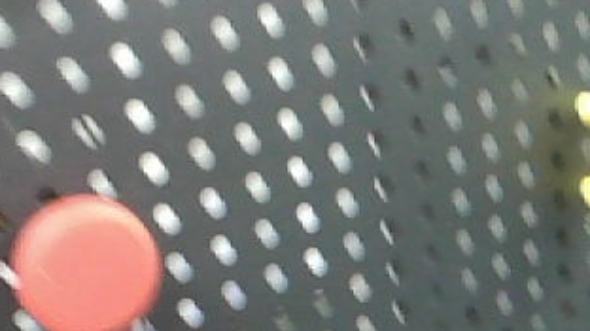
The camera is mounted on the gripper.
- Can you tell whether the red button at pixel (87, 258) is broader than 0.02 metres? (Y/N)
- Y.
